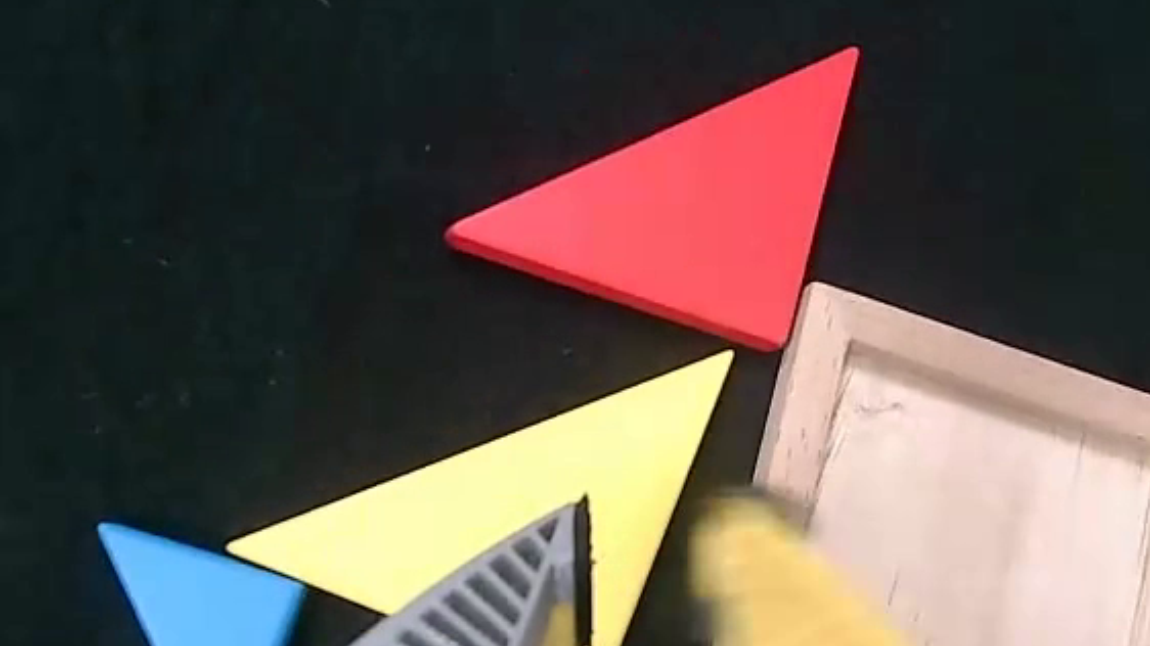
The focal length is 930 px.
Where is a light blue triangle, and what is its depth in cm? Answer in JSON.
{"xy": [215, 616], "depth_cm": 15.1}
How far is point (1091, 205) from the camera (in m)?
0.200
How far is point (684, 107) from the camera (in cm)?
18.9
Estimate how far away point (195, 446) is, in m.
0.162
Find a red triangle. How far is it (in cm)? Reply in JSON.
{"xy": [688, 225], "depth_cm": 17.7}
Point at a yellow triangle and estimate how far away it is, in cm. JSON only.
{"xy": [379, 544], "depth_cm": 15.8}
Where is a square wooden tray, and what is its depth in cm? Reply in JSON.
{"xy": [1085, 542], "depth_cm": 18.5}
